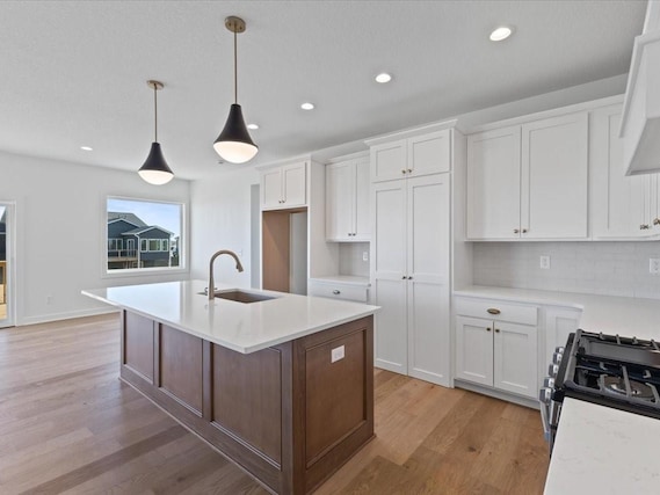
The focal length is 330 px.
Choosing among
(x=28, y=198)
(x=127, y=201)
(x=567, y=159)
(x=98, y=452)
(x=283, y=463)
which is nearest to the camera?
(x=283, y=463)

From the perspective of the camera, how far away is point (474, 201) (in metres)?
3.05

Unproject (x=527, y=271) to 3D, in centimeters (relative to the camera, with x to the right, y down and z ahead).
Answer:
(183, 22, 303)

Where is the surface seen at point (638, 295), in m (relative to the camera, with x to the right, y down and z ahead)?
(2.38, 0.37, 2.52)

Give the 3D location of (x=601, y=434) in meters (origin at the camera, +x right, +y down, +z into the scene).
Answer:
(0.61, 0.42, 0.73)

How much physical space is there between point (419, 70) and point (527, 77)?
0.90 metres

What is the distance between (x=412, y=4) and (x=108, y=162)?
18.4 ft

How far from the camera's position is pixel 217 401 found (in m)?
2.13

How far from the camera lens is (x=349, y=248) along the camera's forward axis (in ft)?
14.3

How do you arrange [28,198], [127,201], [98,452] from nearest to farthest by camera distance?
[98,452] < [28,198] < [127,201]

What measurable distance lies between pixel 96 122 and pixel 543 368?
5.04m

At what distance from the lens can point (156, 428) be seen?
2389 millimetres

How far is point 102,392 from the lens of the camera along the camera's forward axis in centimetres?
296

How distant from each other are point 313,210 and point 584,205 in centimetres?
269

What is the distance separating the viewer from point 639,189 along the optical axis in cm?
230

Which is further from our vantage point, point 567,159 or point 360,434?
point 567,159

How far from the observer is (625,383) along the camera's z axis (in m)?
0.95

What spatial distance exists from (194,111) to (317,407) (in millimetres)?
3100

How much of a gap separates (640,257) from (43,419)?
4.73 metres

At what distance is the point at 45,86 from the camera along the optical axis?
2926mm

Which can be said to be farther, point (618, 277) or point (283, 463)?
point (618, 277)

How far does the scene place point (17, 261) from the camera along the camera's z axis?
16.8 feet

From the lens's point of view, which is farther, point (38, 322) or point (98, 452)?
point (38, 322)
